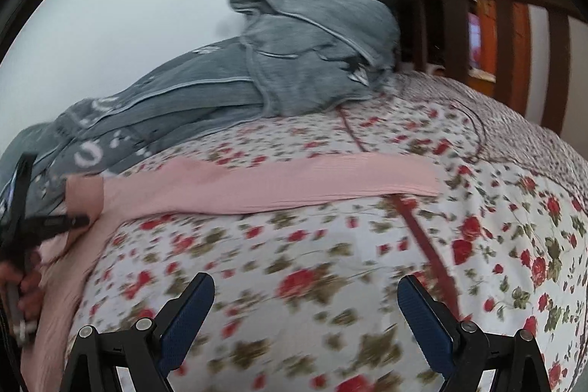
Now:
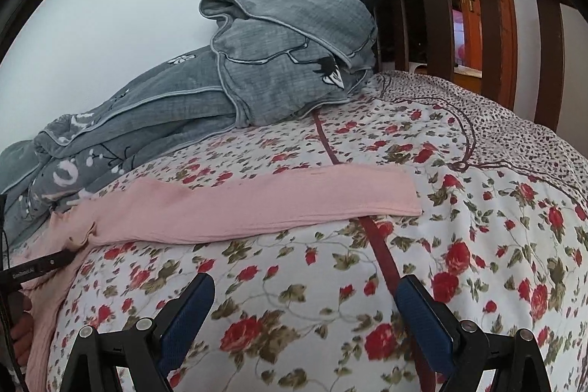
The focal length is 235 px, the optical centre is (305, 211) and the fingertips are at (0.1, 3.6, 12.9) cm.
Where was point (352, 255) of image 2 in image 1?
[386, 223]
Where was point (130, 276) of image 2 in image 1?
[172, 243]
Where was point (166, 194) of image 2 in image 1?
[202, 172]
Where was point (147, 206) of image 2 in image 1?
[185, 182]
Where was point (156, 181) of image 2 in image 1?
[190, 161]
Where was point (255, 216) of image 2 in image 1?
[296, 192]
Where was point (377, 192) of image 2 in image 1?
[403, 176]
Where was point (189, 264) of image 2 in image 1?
[236, 231]
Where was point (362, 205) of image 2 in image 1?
[391, 185]
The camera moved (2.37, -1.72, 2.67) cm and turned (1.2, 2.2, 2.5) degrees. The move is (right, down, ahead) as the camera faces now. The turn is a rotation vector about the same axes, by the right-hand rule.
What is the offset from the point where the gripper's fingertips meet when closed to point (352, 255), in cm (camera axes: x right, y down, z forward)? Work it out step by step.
In image 1: (386, 223)
Lens distortion: small
With the camera's turn undone = (386, 223) rotated by (-1.2, -2.2, -2.5) degrees = (377, 224)
Disparity in y = 224 - 255 = -31 px
Pixels from centre = 224 - 211 = 13 px
Depth = (focal length * move down - pixels from centre * move ahead) / disparity = (235 * (-1.72) - 13 * 2.67) / (-31) = (-404.2 - 34.71) / (-31) = -438.91 / (-31) = 14.2 cm
Right of the camera: about 2.9 cm
Down from the camera: about 2.8 cm
Offset = (right, down, depth) - fingertips = (2.9, 2.8, 14.2) - (0.1, 3.6, 12.9) = (2.8, -0.8, 1.3) cm
Is that point where the fingertips would close? maybe
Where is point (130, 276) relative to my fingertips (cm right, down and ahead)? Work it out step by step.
In image 1: (172, 243)
Lens distortion: too large to triangulate
Depth by eye: about 15.3 cm
Right of the camera: about -14.9 cm
Down from the camera: about 5.5 cm
Offset = (right, down, depth) - fingertips = (-14.9, 5.5, 15.3) - (0.1, 3.6, 12.9) = (-15.0, 1.9, 2.4) cm
Is that point where the fingertips would close? no
